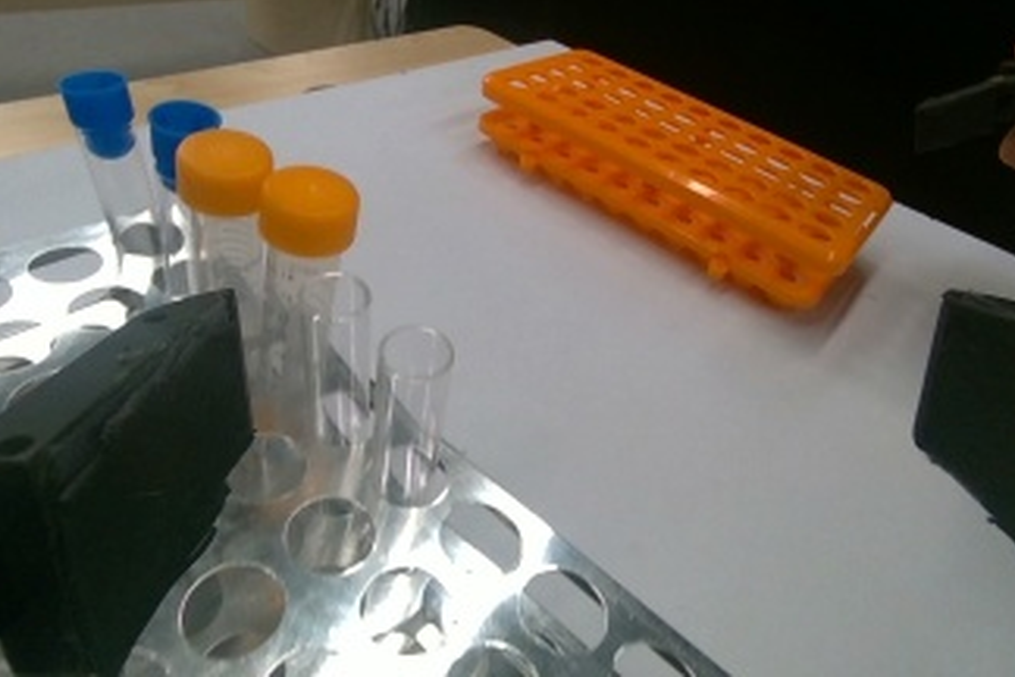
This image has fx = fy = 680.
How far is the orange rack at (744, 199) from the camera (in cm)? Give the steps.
True size: about 23.8 cm
Opposite edges: (483, 84), (852, 256)
Size in pixels = sqrt((852 - 483)^2 + (256 - 84)^2) = 407 px
Distance = focal length * true size / size in pixels = 680 * 23.8 / 407 = 39.8 cm
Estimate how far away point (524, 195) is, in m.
0.424
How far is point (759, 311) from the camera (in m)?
0.376
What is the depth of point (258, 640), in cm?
12.6
